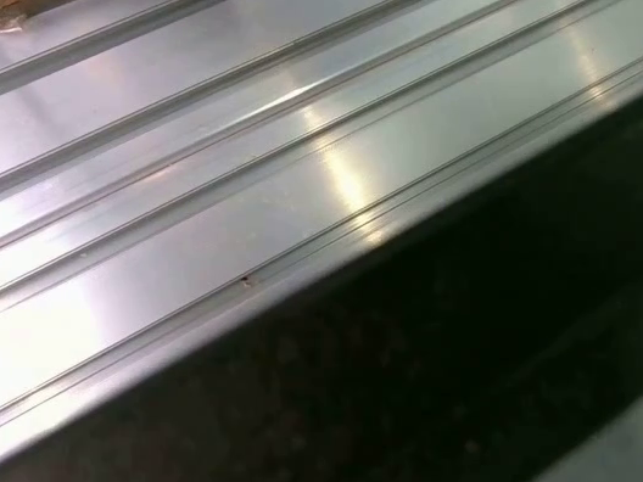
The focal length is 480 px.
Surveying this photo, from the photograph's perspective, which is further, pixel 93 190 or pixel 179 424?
pixel 93 190

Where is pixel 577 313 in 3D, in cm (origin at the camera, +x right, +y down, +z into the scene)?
(10.2, 2.9, 19.2)

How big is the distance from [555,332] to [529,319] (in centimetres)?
1.2

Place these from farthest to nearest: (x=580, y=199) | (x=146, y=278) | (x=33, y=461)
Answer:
(x=580, y=199), (x=146, y=278), (x=33, y=461)

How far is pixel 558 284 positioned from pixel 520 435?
2.40 inches

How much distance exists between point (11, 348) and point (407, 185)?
6.68 inches

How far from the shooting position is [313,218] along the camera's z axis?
201 mm

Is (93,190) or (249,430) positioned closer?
(249,430)

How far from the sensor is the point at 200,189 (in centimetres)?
19.9

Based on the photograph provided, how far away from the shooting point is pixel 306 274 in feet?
0.64

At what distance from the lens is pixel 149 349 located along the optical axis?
0.589 feet

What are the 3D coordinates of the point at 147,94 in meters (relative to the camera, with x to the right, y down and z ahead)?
(-0.073, -0.062, 0.202)

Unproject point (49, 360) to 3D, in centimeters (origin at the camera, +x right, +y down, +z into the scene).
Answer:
(-10.2, 4.5, 17.4)

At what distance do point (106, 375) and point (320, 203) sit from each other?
0.351 feet

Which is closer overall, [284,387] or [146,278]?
[284,387]

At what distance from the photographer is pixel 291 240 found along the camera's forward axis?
0.648 feet

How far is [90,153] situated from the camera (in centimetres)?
19.5

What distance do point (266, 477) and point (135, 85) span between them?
16.3cm

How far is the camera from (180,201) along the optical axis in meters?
0.20

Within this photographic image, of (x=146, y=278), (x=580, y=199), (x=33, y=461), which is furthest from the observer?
(x=580, y=199)

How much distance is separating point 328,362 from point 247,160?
0.09 meters

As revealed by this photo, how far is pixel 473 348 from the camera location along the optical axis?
0.18 metres

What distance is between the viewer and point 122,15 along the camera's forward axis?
20.5 centimetres
